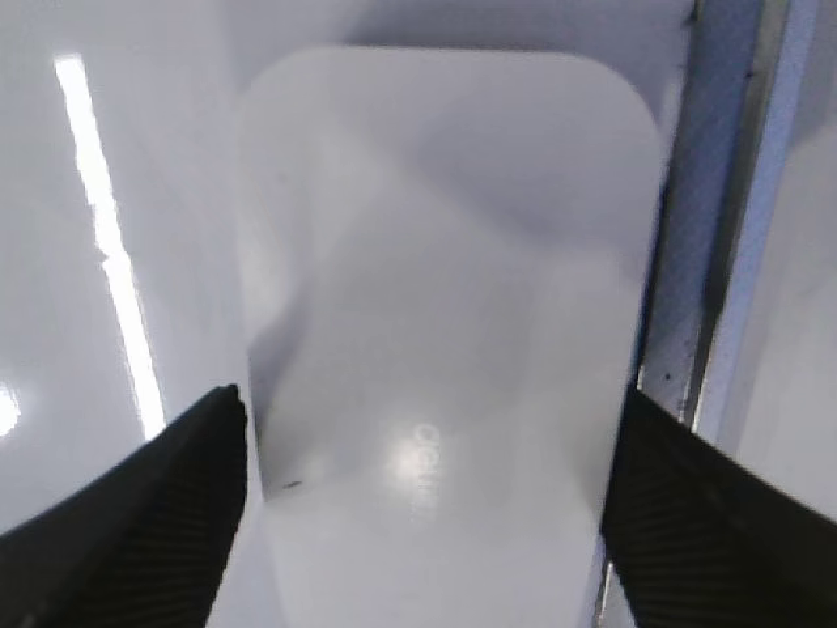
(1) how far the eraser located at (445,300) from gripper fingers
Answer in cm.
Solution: 3.4
